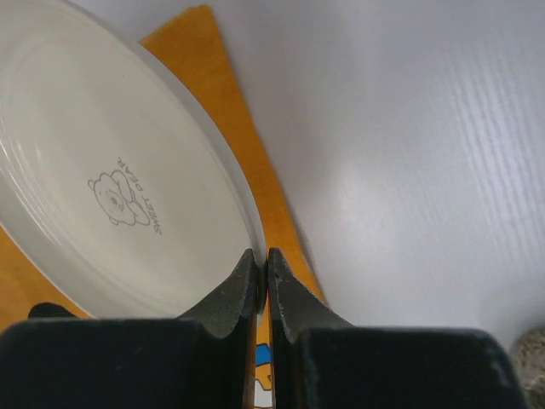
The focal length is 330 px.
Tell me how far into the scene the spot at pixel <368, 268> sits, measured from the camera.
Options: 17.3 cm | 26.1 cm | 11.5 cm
26.1 cm
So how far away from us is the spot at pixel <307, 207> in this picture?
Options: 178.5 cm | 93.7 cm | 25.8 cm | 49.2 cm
25.8 cm
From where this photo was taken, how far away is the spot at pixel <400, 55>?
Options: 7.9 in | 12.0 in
7.9 in
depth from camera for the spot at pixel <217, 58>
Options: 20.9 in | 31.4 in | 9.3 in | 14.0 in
9.3 in
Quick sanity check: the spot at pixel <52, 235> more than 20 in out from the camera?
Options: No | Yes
No
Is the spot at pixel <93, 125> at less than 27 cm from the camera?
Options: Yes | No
Yes
